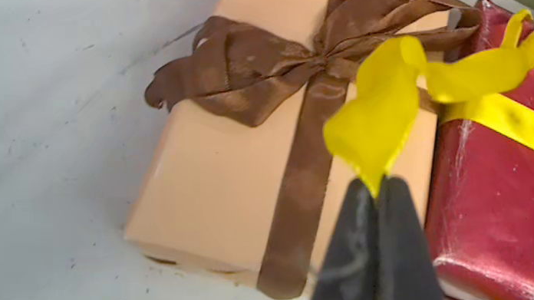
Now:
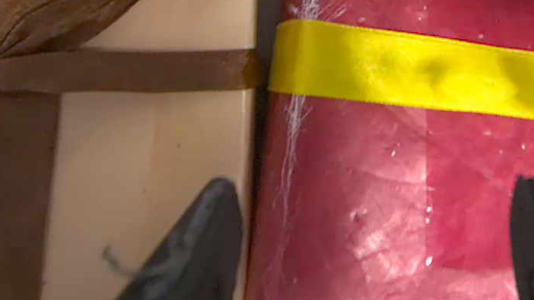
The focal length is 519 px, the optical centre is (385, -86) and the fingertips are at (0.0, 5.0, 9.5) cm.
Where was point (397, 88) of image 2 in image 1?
[519, 133]
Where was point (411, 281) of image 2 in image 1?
[522, 245]
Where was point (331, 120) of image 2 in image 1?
[484, 138]
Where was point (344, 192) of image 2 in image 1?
[487, 179]
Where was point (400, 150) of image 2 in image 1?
[517, 168]
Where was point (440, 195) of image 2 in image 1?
out of view
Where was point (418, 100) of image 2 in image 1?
[529, 143]
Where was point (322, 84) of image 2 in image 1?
[480, 116]
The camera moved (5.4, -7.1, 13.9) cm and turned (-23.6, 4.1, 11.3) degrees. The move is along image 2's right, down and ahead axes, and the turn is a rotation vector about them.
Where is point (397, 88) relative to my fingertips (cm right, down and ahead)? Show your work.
In image 1: (519, 133)
Lens distortion: small
Corrected for the turn = (519, 133) rotated by (23.6, -4.1, -11.3) degrees = (489, -117)
Parallax in y = -117 - 88 = -205 px
Pixels from centre = -117 - (-86) = -31 px
Depth = (focal length * move down - pixels from centre * move ahead) / parallax = (519 * (-7.1) - (-31) * 13.9) / (-205) = (-3684.9 - (-430.9)) / (-205) = -3254 / (-205) = 15.9 cm
Right of the camera ~ 0.4 cm
Down from the camera ~ 5.0 cm
From the fingertips = (right, down, depth) - fingertips = (0.4, 5.0, 15.9) - (0.0, 5.0, 9.5) = (0.4, 0.0, 6.4) cm
Between the fingers? no
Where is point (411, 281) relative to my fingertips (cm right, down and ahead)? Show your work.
In image 1: (522, 245)
Lens distortion: small
Corrected for the turn = (522, 245) rotated by (23.6, -4.1, -11.3) degrees = (500, -30)
Parallax in y = -30 - 281 = -311 px
Pixels from centre = -30 - (-86) = 56 px
Depth = (focal length * move down - pixels from centre * move ahead) / parallax = (519 * (-7.1) - 56 * 13.9) / (-311) = (-3684.9 - 778.4) / (-311) = -4463.3 / (-311) = 14.4 cm
Right of the camera ~ 0.7 cm
Down from the camera ~ 9.6 cm
From the fingertips = (right, down, depth) - fingertips = (0.7, 9.6, 14.4) - (0.0, 5.0, 9.5) = (0.7, 4.6, 4.9) cm
Between the fingers? no
